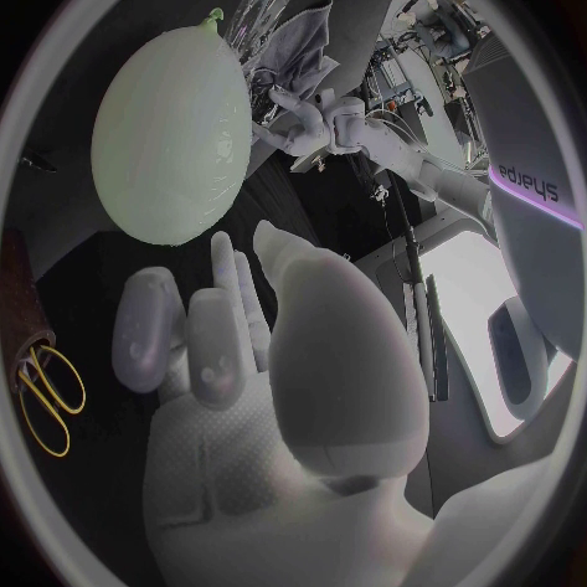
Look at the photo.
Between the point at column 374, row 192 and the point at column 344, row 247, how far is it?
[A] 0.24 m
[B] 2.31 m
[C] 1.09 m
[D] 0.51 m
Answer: C
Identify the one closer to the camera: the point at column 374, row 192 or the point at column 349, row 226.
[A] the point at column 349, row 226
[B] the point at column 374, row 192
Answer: B
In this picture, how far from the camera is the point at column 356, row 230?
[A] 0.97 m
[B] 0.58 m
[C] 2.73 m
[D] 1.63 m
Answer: C
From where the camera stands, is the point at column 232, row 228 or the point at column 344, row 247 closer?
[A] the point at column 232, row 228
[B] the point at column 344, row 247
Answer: A
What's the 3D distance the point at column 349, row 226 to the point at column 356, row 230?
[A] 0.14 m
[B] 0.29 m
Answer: A
